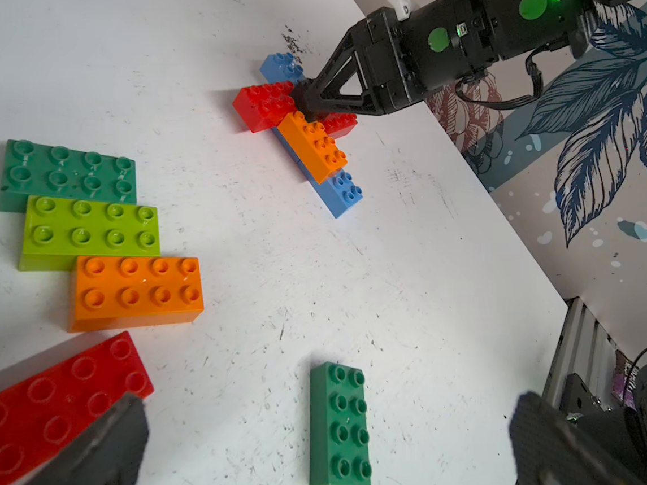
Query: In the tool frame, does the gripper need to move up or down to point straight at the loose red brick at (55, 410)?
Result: Down
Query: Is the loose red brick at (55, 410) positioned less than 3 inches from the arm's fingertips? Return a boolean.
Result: False
